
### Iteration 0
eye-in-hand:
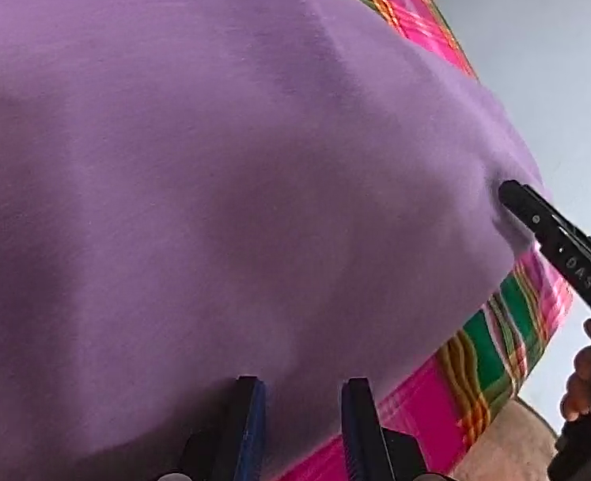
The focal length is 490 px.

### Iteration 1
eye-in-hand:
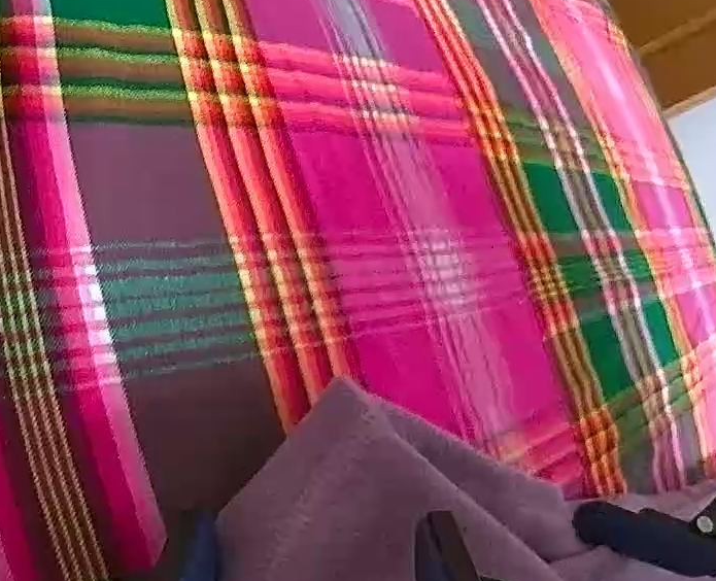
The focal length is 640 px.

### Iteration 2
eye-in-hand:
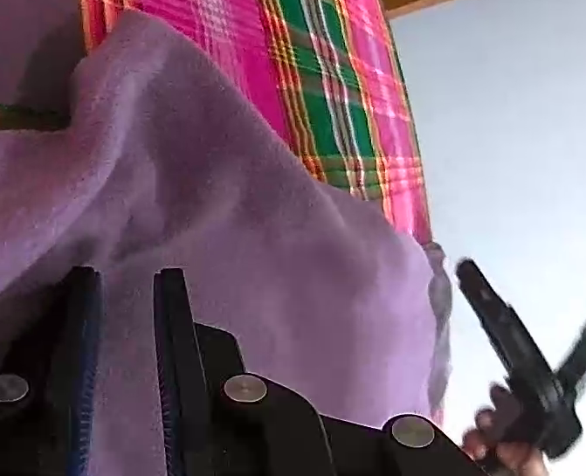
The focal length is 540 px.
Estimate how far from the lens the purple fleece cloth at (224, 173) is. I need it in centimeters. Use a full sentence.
Seen from the camera, the purple fleece cloth at (224, 173) lies at a depth of 15.2 cm.

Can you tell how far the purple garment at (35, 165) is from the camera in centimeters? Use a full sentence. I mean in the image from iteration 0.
Looking through the camera, the purple garment at (35, 165) is about 9.8 cm away.

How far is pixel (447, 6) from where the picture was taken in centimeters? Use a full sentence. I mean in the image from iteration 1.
Relative to the camera, pixel (447, 6) sits at a depth of 28.5 cm.

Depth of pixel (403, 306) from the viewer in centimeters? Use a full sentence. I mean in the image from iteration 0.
Along the camera's viewing axis, pixel (403, 306) is 18.8 cm out.

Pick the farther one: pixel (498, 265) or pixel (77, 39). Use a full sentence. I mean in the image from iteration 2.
Of pixel (498, 265) and pixel (77, 39), the more distant from the viewpoint is pixel (498, 265).

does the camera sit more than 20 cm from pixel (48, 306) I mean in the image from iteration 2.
No.

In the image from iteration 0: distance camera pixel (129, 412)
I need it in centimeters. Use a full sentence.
Pixel (129, 412) appears at a camera distance of 10.2 cm.

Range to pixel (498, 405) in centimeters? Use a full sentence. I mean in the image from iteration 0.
The photo places pixel (498, 405) at a depth of 23.4 cm.

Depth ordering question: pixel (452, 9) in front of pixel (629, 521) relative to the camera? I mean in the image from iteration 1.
No.

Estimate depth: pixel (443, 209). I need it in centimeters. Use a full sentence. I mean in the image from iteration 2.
Pixel (443, 209) appears at a camera distance of 138.4 cm.

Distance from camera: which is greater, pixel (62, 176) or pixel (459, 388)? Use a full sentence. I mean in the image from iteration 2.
Depth comparison of pixel (62, 176) and pixel (459, 388): the farther is pixel (459, 388).

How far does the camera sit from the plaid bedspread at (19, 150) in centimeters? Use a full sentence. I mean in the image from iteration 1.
The estimated depth of the plaid bedspread at (19, 150) from the camera is 12.7 cm.

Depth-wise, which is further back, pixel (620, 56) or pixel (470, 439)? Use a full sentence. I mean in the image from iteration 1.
When pixel (620, 56) and pixel (470, 439) are compared by camera distance, the farther is pixel (620, 56).

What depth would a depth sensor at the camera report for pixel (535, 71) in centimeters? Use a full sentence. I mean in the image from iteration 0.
The depth of pixel (535, 71) is 116.2 cm.

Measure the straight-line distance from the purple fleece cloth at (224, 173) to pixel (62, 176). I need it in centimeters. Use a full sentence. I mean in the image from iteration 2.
The 3D distance between the purple fleece cloth at (224, 173) and pixel (62, 176) comes to 6.0 cm.

